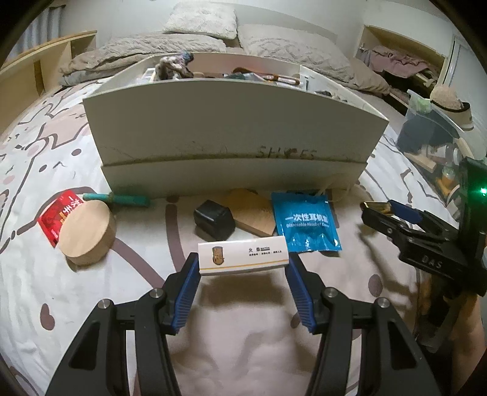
Input: Which side edge of the image, left or right, would the wooden disc reach if pushed sideways along the longest route out?
[A] right
[B] left
Output: A
Input: Which side of the blue sachet near [304, 224] is the midpoint between the blue sachet near [304, 224] and the wooden disc, left or right?
[A] left
[B] right
Output: A
Input: Is `depth(the white matchbox) - depth(the blue sachet near [304, 224])` positive or negative?
[A] positive
[B] negative
Output: B
Input: Tracing a straight line with your finger from the black cube near [215, 219] toward the blue sachet near [304, 224], do you move left or right?
[A] right
[B] left
Output: A
